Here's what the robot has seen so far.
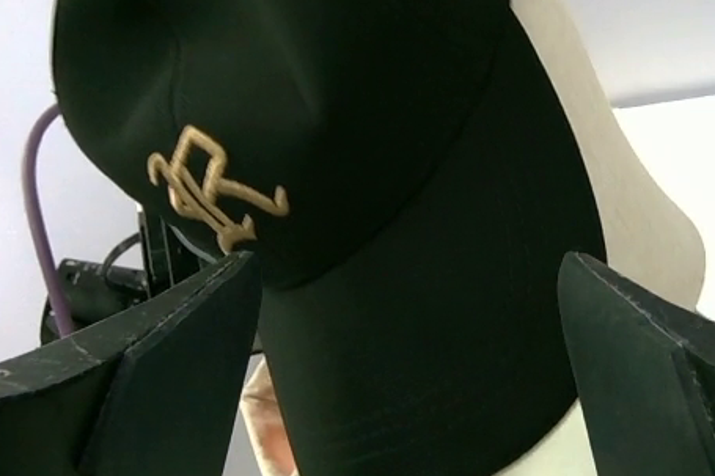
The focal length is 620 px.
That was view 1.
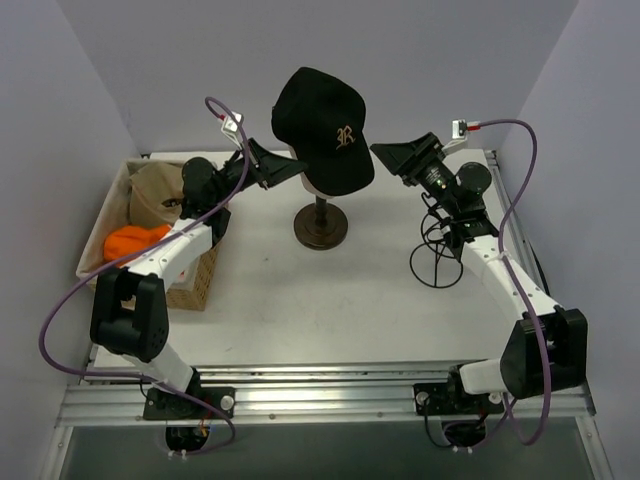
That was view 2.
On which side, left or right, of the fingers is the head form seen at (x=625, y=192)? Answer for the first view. Right
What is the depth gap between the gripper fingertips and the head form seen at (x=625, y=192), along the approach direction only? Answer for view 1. 0.070 meters
